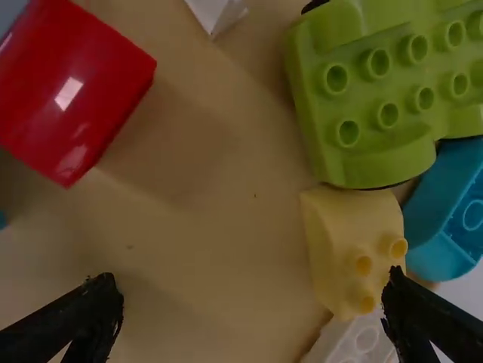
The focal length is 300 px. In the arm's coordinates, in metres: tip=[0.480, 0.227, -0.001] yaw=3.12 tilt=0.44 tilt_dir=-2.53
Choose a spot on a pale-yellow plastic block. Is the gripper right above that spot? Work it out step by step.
Pale-yellow plastic block: pixel (331, 238)
Going straight down, the gripper lands at: (232, 267)
Gap right in the picture ≈ 0.030 m
Gap up in the picture ≈ 0.014 m
Picture right, in the arm's axes = (cos(yaw), sin(yaw)) = (cos(3.12), sin(3.12)) = (-1.000, 0.022)
Picture up, in the arm's axes = (-sin(yaw), cos(yaw)) = (-0.022, -1.000)
Move = gap right × picture right + gap up × picture up = 0.030 × (-1.000, 0.022) + 0.014 × (-0.022, -1.000) = (-0.030, -0.013) m
New position = tip + move = (0.480, 0.227) + (-0.030, -0.013) = (0.450, 0.214) m
Distance to move = √((-0.030)² + (-0.013)²) = 0.033 m
Lined up (within 0.02 m)? 0.033 ≥ 0.02, so no
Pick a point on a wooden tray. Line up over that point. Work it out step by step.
Wooden tray: pixel (204, 212)
Going straight down, the gripper lands at: (232, 267)
Gap right in the picture ≈ -0.010 m
Gap up in the picture ≈ 0.022 m
Picture right, in the arm's axes = (cos(yaw), sin(yaw)) = (cos(3.12), sin(3.12)) = (-1.000, 0.022)
Picture up, in the arm's axes = (-sin(yaw), cos(yaw)) = (-0.022, -1.000)
Move = gap right × picture right + gap up × picture up = -0.010 × (-1.000, 0.022) + 0.022 × (-0.022, -1.000) = (0.010, -0.022) m
New position = tip + move = (0.480, 0.227) + (0.010, -0.022) = (0.490, 0.205) m
Distance to move = √(0.010² + (-0.022)²) = 0.024 m
Lined up before moving (within 0.02 m)? 0.024 ≥ 0.02, so no
